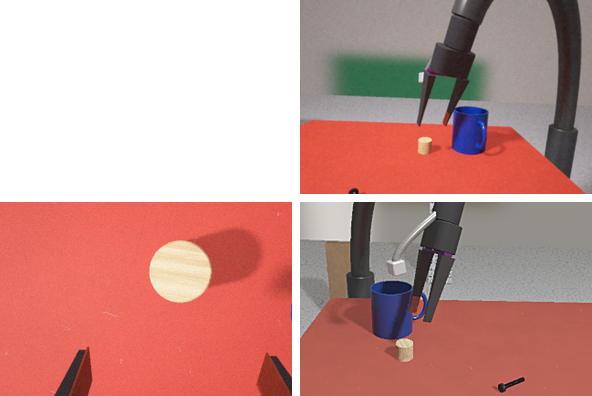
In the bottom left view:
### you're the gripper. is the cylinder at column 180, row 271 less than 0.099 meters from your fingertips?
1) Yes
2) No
1) Yes

